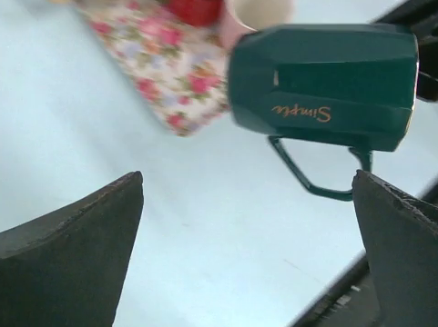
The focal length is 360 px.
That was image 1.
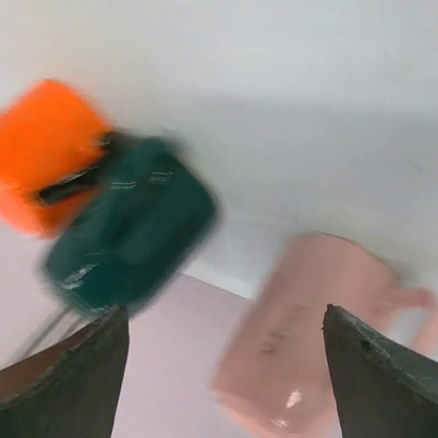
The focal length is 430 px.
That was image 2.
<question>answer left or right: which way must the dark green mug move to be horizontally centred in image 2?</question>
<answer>right</answer>
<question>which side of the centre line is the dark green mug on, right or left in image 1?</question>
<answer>right</answer>
